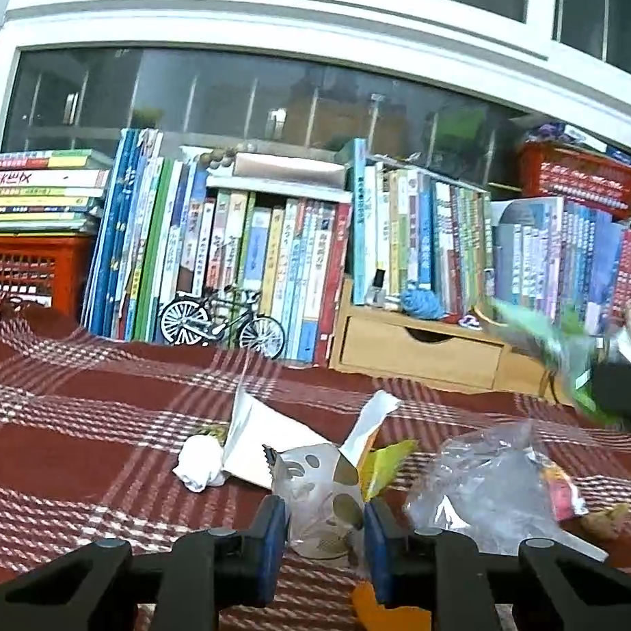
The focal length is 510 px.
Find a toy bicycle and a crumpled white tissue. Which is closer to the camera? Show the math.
Toy bicycle: at (223, 321), depth ≈ 70.5 cm
Crumpled white tissue: at (200, 465), depth ≈ 31.8 cm
Depths: 31.8 < 70.5
Answer: crumpled white tissue
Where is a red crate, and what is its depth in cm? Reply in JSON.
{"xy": [18, 270], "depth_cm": 61.3}
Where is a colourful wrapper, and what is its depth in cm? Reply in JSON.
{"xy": [565, 492], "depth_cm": 38.6}
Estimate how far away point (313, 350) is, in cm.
72.7
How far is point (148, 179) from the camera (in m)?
0.626
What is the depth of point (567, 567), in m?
0.085
